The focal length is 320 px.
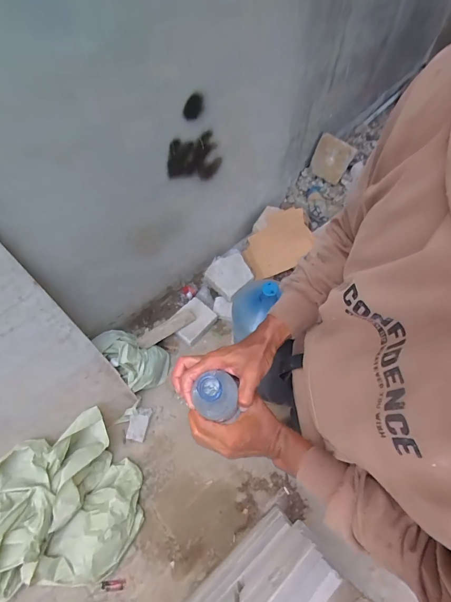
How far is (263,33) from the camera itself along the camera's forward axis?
42.04 inches

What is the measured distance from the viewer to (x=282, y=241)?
1571mm

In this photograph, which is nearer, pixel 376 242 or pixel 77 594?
pixel 376 242

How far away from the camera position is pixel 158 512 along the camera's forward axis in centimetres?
120.2

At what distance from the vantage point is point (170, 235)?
4.410ft

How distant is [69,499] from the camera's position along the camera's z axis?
1086 mm

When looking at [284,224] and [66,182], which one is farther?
[284,224]

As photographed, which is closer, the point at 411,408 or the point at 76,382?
the point at 411,408

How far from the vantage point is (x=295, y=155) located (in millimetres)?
1629

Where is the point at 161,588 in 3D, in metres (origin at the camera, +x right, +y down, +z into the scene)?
(-0.222, 0.995, 1.097)

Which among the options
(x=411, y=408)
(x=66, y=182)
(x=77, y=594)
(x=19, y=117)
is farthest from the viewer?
(x=77, y=594)

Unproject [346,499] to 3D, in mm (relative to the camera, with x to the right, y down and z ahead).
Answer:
(147, 240, 383)

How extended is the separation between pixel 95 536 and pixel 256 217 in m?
1.529

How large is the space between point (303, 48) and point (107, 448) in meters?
1.747

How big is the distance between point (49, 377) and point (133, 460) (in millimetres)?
484

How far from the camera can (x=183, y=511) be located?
120.3 cm

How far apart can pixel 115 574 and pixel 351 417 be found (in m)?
1.284

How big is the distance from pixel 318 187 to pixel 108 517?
179.8 cm

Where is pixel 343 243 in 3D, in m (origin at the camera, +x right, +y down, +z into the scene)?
(0.179, -0.087, 0.479)

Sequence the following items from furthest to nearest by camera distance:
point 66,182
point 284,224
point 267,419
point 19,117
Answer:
point 284,224
point 66,182
point 19,117
point 267,419

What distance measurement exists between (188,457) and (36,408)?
23.94 inches

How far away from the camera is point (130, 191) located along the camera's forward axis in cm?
105.4

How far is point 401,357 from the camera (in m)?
0.241
